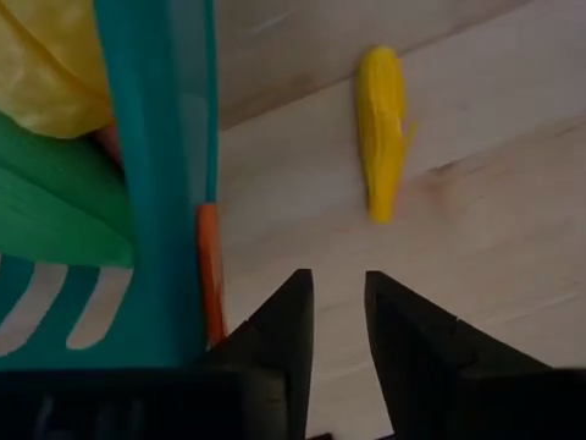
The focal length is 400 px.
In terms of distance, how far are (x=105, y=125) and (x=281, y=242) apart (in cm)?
8.3

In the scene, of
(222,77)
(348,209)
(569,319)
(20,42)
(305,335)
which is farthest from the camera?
(569,319)

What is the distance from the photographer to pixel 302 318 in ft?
0.252

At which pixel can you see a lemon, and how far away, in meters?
[32, 61], 0.108 meters

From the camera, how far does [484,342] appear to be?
0.065m

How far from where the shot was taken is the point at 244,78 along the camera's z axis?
0.144m

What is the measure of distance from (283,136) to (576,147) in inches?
4.81

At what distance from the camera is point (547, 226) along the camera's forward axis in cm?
17.7

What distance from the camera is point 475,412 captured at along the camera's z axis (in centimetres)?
5.1

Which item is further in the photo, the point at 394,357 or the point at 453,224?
the point at 453,224

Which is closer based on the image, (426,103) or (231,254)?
(426,103)

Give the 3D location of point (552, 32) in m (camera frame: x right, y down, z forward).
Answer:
(0.095, -0.068, 0.141)

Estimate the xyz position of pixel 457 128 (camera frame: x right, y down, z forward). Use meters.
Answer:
(0.065, -0.036, 0.155)

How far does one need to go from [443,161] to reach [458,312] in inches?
3.21

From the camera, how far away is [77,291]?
6.99 inches

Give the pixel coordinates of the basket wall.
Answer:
[165,183]

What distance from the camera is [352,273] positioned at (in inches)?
7.19

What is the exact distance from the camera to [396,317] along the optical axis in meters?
0.079

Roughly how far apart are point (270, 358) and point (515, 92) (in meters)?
0.145
